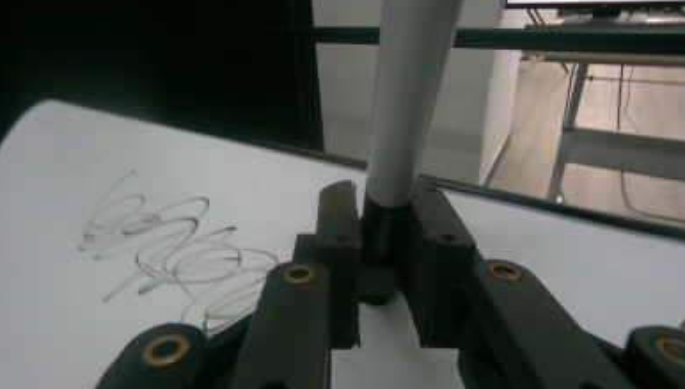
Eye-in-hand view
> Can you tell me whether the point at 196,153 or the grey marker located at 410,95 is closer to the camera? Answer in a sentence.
That's the grey marker located at 410,95.
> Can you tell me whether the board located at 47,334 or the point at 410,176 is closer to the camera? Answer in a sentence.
That's the point at 410,176.
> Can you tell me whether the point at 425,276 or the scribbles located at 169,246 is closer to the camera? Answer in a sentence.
That's the point at 425,276.
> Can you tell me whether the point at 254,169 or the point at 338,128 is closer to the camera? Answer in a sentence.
That's the point at 254,169.
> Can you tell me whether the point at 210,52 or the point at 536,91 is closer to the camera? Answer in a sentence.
That's the point at 210,52.
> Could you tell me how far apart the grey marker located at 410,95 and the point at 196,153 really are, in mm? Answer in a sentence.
That's roughly 131mm.
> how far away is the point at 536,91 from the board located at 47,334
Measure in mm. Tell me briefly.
Close to 3260mm.
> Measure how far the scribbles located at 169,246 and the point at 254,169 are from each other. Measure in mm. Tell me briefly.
Somewhere around 47mm.
